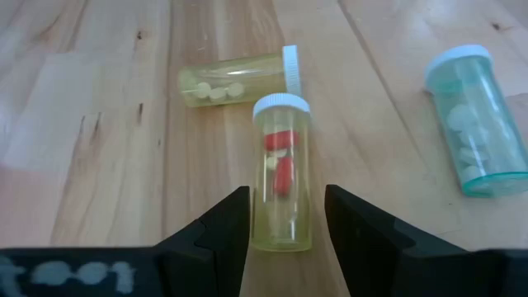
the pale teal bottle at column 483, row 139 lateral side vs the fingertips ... right
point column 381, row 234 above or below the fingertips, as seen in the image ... below
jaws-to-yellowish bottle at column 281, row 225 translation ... left by 0.4 cm, down by 0.6 cm and back by 1.0 cm
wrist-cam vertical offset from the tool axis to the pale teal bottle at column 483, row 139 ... up by 2.4 cm
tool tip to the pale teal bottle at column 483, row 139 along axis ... 0.5 cm
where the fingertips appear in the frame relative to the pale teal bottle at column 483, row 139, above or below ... below
